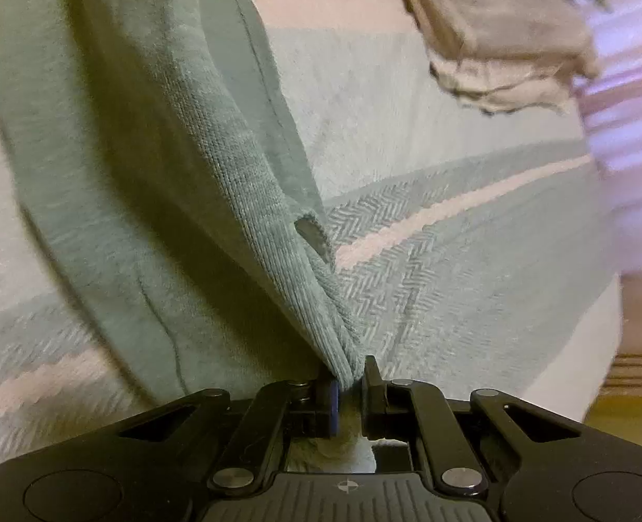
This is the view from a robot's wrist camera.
Give the 3D distance separating the surface at (367,11) and the surface at (362,21). Measure in cm. Number only. -> 3.4
Tell me: the striped herringbone blanket near (452,276) or the surface at (17,141), which is nearer the camera? -> surface at (17,141)
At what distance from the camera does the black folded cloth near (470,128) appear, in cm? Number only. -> black folded cloth not found
Guess how far the surface at (537,114) is from the lens. Measure in cm. Number only. -> 87.9
